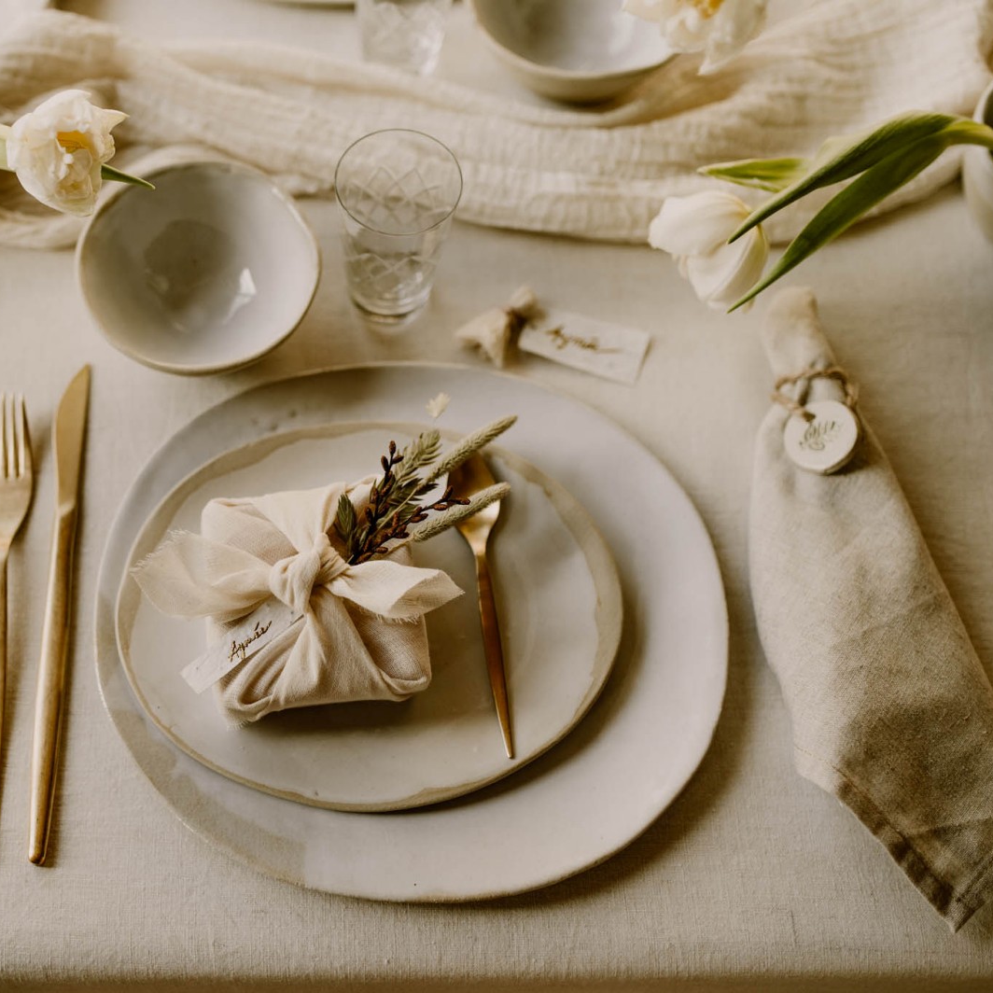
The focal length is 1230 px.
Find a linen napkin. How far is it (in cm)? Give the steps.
Location: (880, 657)
Endpoints: (768, 317), (973, 908)
Apparent size = √((973 - 768)² + (908 - 317)²) = 626 px
True size ≈ 26.1 cm
Distance from the camera = focal length · true size / apparent size = 1230 · 26.1 / 626 = 51.3 cm
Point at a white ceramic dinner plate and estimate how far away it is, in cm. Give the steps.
Location: (552, 786)
Endpoints: (99, 674), (726, 647)
Apparent size = √((726 - 99)² + (674 - 647)²) = 628 px
True size ≈ 26.7 cm
Distance from the camera = focal length · true size / apparent size = 1230 · 26.7 / 628 = 52.3 cm
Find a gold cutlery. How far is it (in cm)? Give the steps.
Location: (57, 608)
Endpoints: (34, 863), (84, 366)
Apparent size = √((84 - 34)² + (863 - 366)²) = 500 px
True size ≈ 22.2 cm
Distance from the camera = focal length · true size / apparent size = 1230 · 22.2 / 500 = 54.6 cm
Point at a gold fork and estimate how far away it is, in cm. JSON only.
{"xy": [3, 527], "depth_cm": 56.0}
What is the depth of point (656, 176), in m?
0.647
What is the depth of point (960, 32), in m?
0.643
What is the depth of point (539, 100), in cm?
66.7
